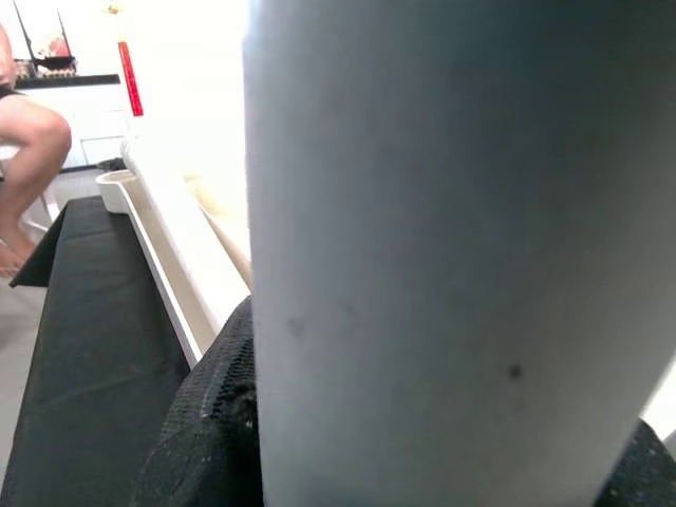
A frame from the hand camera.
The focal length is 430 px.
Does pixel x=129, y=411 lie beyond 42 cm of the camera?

no

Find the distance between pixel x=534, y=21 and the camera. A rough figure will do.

roughly 4 cm

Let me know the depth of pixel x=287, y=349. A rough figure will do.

roughly 6 cm

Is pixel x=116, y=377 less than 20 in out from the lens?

yes

